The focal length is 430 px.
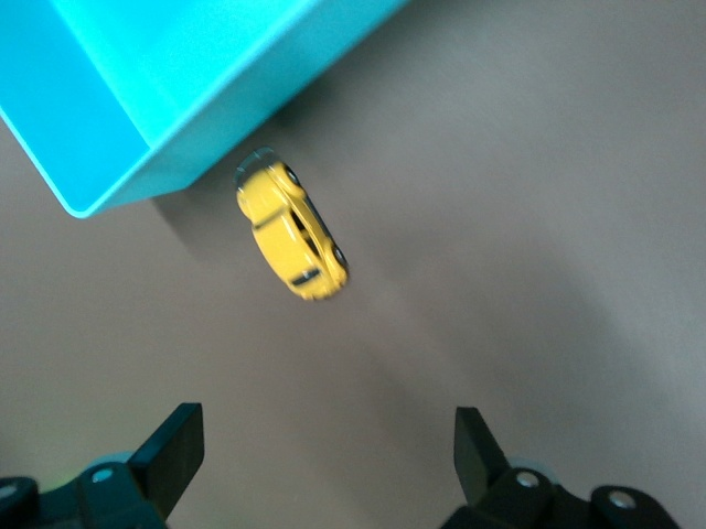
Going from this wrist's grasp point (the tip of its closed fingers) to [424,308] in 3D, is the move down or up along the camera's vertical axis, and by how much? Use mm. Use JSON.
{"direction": "up", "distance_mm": 32}

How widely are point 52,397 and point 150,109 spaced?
337 millimetres

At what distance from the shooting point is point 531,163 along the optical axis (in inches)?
11.29

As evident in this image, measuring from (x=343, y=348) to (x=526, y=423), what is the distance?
0.510ft

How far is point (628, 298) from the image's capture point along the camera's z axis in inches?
11.46

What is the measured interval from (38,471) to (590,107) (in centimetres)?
66.7

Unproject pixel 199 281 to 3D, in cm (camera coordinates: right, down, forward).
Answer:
(-13.9, 1.1, 37.8)

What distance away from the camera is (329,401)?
1.223ft

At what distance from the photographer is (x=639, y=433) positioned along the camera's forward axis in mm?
311

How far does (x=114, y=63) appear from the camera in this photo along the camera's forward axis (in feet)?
1.146

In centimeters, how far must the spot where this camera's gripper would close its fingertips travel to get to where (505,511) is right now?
8.5

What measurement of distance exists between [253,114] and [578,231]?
0.779 feet

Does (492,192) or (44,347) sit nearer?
(492,192)

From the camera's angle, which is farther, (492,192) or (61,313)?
(61,313)

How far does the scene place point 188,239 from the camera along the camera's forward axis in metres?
0.370

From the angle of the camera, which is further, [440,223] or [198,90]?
[198,90]

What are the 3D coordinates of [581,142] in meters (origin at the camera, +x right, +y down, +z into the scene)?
(0.146, -0.082, 0.276)

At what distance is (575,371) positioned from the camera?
1.025ft

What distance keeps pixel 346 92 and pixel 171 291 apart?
0.233 m

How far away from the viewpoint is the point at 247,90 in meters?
0.250

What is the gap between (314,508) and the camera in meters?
0.406

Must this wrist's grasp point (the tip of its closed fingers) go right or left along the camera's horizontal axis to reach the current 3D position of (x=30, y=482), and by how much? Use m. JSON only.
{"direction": "left", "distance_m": 0.068}

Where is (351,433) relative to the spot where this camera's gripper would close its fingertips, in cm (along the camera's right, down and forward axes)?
(0.6, 8.2, 21.0)

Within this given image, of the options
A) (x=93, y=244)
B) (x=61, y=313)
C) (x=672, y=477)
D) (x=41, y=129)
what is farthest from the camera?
(x=61, y=313)

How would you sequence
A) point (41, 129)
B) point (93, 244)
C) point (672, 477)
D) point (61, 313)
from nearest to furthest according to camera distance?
point (41, 129), point (672, 477), point (93, 244), point (61, 313)

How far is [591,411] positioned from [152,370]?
1.273ft

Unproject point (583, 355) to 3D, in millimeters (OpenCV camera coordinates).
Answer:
(164, 63, 308)
